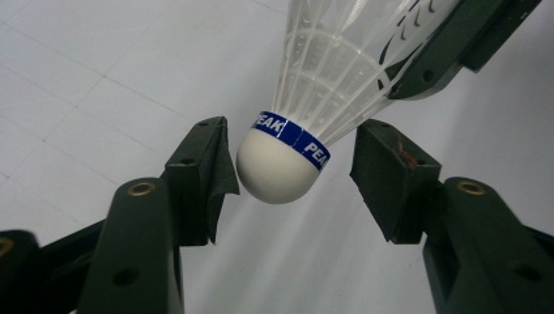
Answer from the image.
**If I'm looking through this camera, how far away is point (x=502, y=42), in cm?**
6.9 cm

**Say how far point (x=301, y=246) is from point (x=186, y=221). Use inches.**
4.0 in

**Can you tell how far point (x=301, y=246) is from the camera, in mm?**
164 mm

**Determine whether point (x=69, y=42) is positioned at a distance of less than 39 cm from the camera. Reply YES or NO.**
YES

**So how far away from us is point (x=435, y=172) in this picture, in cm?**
6.8 cm

